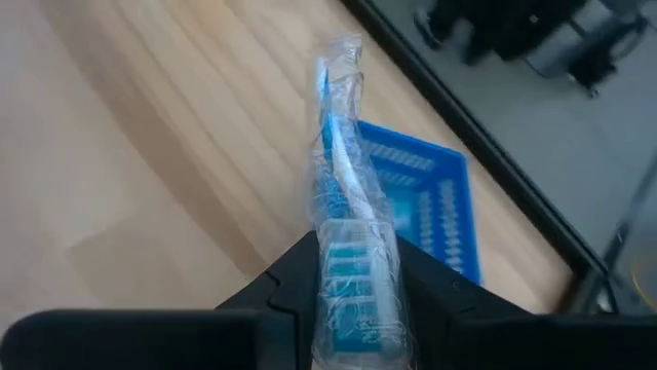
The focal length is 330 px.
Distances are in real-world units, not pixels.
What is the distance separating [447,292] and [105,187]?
22.7 cm

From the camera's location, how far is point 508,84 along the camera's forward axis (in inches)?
77.59

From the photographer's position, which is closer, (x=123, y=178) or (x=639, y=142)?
(x=123, y=178)

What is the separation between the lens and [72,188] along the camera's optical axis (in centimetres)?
21.0

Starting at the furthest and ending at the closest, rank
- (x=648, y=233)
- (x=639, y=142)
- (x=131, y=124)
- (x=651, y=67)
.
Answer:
(x=651, y=67) → (x=639, y=142) → (x=648, y=233) → (x=131, y=124)

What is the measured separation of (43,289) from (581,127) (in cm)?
259.6

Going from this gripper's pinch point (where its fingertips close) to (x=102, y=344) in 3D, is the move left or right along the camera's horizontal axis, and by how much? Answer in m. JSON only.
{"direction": "left", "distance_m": 0.034}

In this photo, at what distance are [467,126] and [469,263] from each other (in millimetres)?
180

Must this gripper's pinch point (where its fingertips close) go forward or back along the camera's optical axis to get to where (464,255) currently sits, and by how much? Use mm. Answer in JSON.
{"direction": "forward", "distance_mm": 123}

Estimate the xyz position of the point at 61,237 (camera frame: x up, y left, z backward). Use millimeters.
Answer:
(-30, 158, -197)

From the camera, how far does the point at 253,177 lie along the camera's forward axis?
0.26m

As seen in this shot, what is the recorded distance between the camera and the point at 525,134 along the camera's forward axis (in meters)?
1.82

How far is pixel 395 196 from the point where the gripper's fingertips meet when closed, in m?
0.18

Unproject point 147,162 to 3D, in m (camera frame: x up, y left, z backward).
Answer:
(0.017, 0.125, -0.233)

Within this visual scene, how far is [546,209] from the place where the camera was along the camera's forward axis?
33.7cm

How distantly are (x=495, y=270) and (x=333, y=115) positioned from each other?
0.26 meters

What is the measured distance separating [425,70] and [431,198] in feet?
0.54

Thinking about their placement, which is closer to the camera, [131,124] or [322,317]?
[322,317]

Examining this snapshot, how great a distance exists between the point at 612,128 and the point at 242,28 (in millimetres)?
2728

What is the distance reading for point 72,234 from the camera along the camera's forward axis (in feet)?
0.66

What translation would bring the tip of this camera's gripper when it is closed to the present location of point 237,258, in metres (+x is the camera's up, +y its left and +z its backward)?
(-0.030, 0.071, -0.118)

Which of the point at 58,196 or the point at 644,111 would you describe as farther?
the point at 644,111

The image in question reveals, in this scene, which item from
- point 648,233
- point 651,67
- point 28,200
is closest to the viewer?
point 28,200

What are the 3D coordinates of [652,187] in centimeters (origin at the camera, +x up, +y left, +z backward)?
(-0.4, -202.2, -204.8)

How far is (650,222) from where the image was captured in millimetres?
1880

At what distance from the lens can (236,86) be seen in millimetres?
286

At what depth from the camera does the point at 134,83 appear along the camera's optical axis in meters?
0.25
